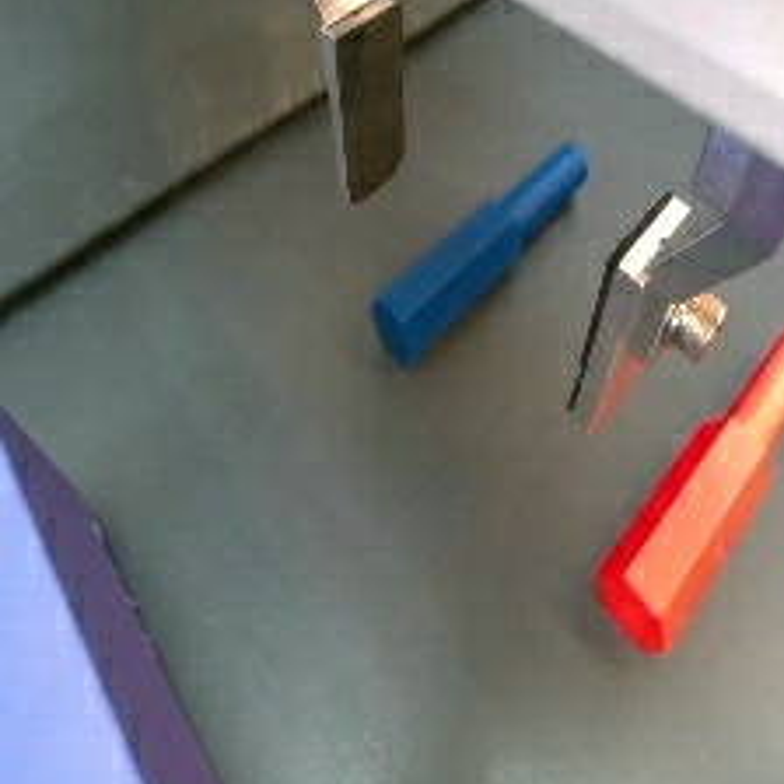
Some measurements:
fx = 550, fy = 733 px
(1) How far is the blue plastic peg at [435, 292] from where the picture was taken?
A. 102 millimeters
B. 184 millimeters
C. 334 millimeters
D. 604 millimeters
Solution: B
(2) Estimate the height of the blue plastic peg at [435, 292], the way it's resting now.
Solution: 20 millimeters
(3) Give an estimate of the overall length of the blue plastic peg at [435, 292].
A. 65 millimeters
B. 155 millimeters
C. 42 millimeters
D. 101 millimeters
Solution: D
